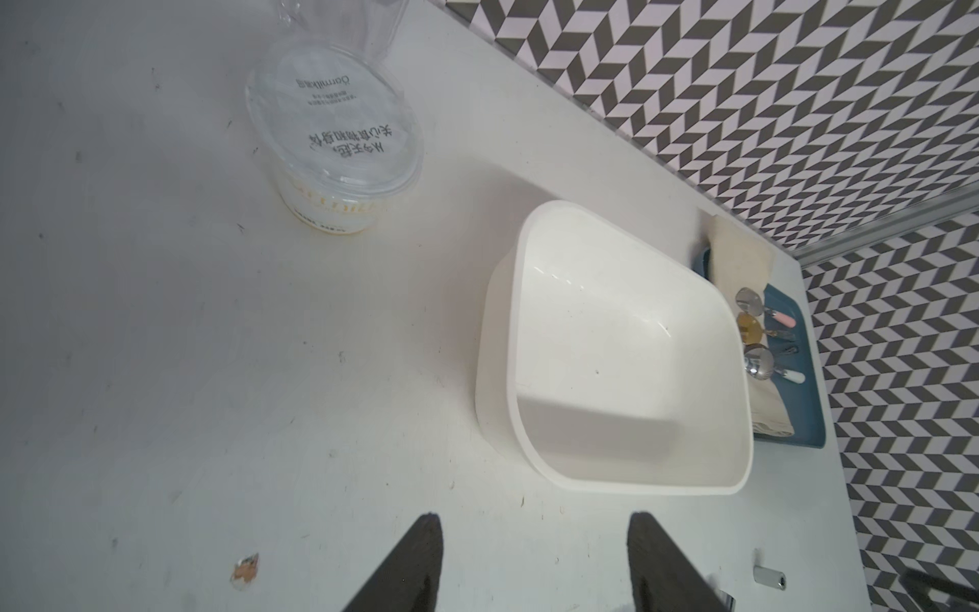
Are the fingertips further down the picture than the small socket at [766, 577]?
No.
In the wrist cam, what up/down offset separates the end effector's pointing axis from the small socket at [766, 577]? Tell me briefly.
Target offset 0.306 metres down.
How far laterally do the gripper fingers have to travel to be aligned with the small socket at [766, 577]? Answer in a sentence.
It comes to 0.274 metres right.
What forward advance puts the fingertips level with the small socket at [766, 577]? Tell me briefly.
Approximately 0.147 metres.
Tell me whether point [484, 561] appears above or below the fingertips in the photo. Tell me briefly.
In the photo, point [484, 561] is below the fingertips.
